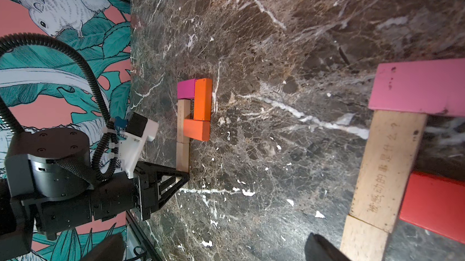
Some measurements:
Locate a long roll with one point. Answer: Can't see any long roll.
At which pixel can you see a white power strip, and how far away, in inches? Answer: Not in this picture.
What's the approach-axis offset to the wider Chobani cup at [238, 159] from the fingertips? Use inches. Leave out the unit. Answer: Wider Chobani cup not visible.
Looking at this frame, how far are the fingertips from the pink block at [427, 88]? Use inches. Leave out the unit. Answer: 5.9
